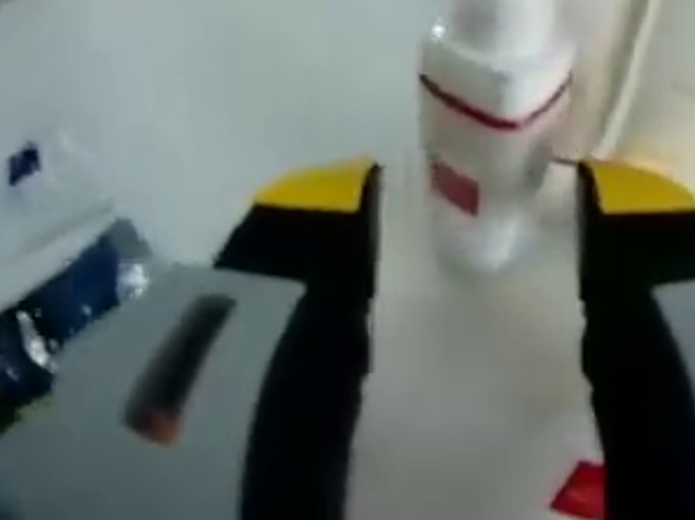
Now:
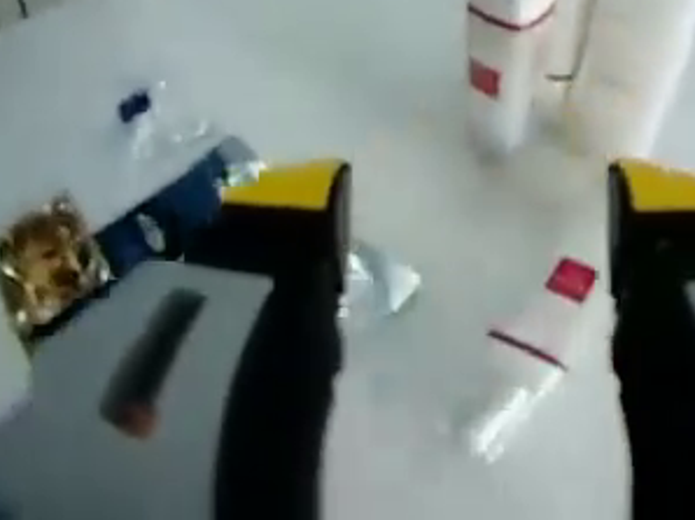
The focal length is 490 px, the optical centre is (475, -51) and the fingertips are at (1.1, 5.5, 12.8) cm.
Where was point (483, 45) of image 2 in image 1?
[449, 141]
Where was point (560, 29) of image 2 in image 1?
[584, 102]
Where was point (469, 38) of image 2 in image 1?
[425, 127]
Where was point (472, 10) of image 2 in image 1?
[429, 87]
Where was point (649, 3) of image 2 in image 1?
out of view
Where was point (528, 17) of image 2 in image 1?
[522, 108]
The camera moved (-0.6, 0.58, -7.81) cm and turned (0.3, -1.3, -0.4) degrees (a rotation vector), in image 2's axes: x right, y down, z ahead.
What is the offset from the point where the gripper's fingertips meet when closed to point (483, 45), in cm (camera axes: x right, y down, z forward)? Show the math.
In image 1: (449, 141)
Lens distortion: small
Without the rotation = (449, 141) rotated by (-0.3, 1.3, 0.4) degrees = (459, 144)
Shift in y = 144 - 45 = 99 px
Pixels from centre = 144 - (-51) = 195 px
Depth = (focal length × move down - pixels from centre × move ahead) / shift = (490 × 0.58 - 195 × (-7.81)) / 99 = (284.2 - (-1522.95)) / 99 = 1807.15 / 99 = 18.3 cm
Right of the camera = (x - centre x) × depth / focal length = (483 - 475) × 18.3 / 490 = 0.3 cm
Down from the camera = (y - centre y) × depth / focal length = (45 - (-51)) × 18.3 / 490 = 3.6 cm
Offset = (right, down, depth) - fingertips = (0.3, 3.6, 18.3) - (1.1, 5.5, 12.8) = (-0.8, -1.9, 5.5) cm
Is that point where the fingertips would close? no
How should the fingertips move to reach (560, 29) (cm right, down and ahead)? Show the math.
In image 1: (584, 102)
Lens distortion: small
Without the rotation = (584, 102) rotated by (-0.3, 1.3, 0.4) degrees = (595, 106)
Shift in y = 106 - 29 = 77 px
Pixels from centre = 106 - (-51) = 157 px
Depth = (focal length × move down - pixels from centre × move ahead) / shift = (490 × 0.58 - 157 × (-7.81)) / 77 = (284.2 - (-1226.17)) / 77 = 1510.37 / 77 = 19.6 cm
Right of the camera = (x - centre x) × depth / focal length = (560 - 475) × 19.6 / 490 = 3.4 cm
Down from the camera = (y - centre y) × depth / focal length = (29 - (-51)) × 19.6 / 490 = 3.2 cm
Offset = (right, down, depth) - fingertips = (3.4, 3.2, 19.6) - (1.1, 5.5, 12.8) = (2.3, -2.3, 6.8) cm
Is that point where the fingertips would close? no
